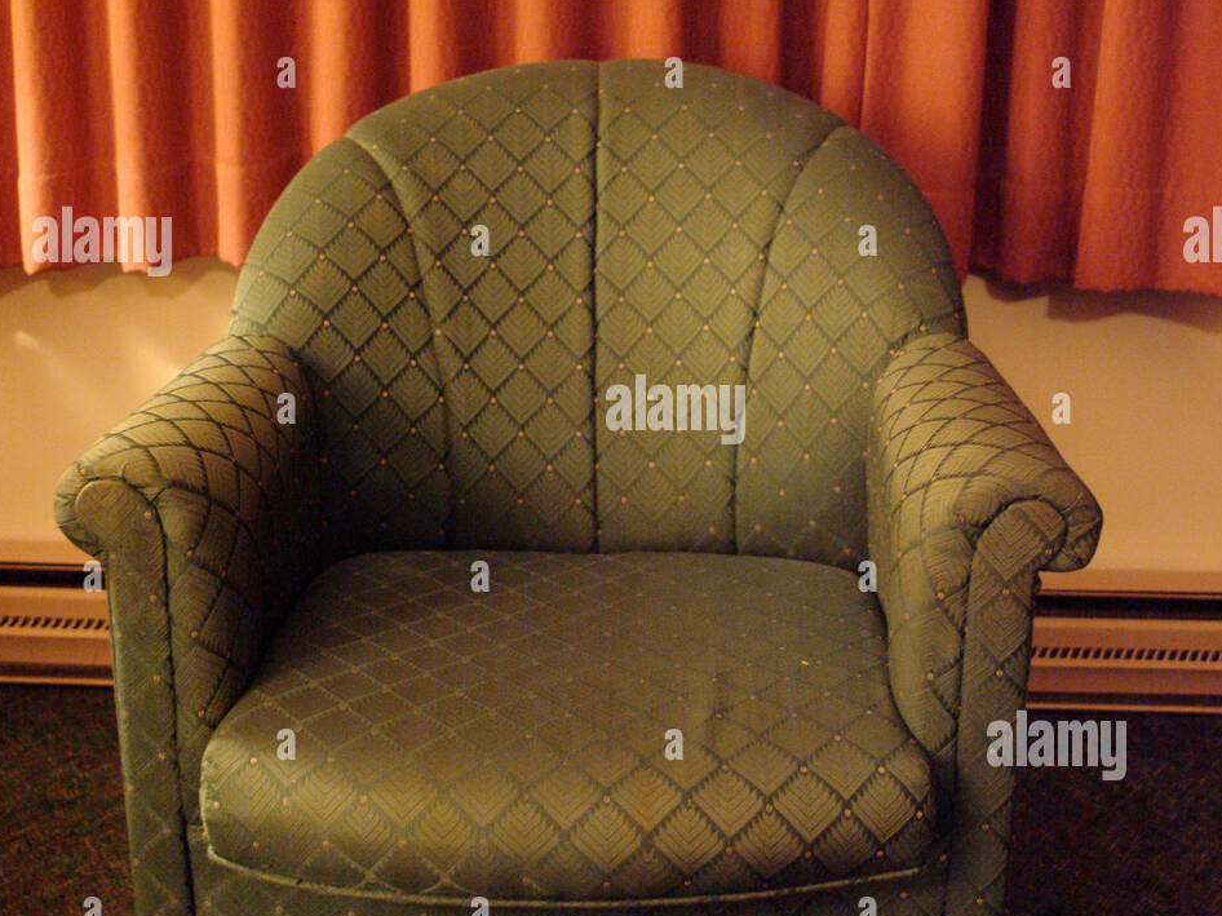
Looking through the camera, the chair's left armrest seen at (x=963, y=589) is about 1.35 metres away.
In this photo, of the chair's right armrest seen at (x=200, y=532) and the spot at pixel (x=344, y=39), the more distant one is the spot at pixel (x=344, y=39).
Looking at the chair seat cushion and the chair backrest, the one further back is the chair backrest.
